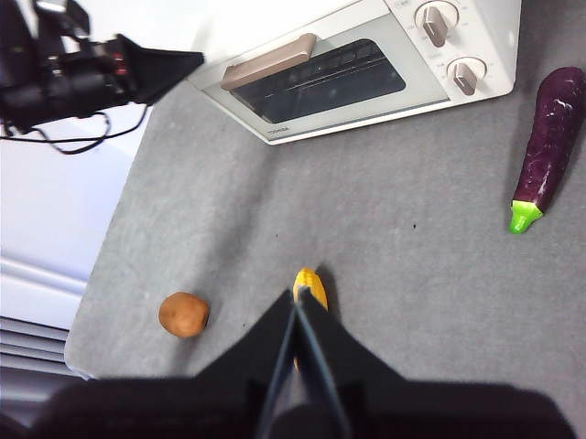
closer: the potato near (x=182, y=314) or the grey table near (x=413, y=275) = The grey table
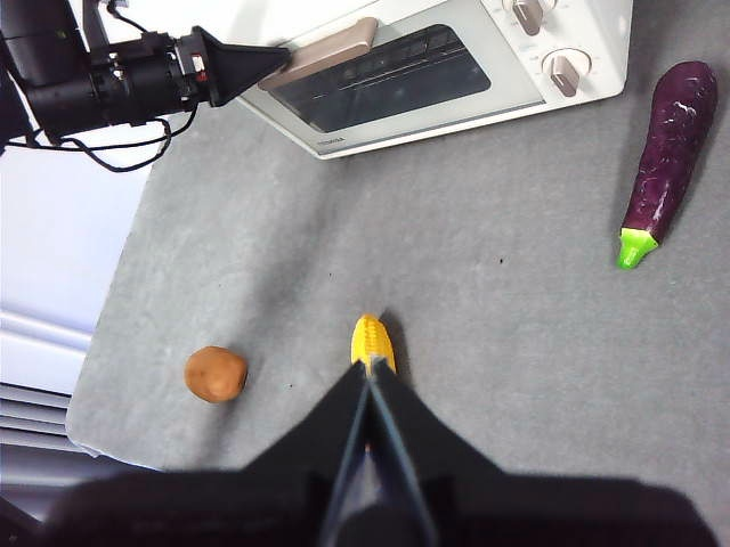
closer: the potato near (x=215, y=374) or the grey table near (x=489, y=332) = The grey table
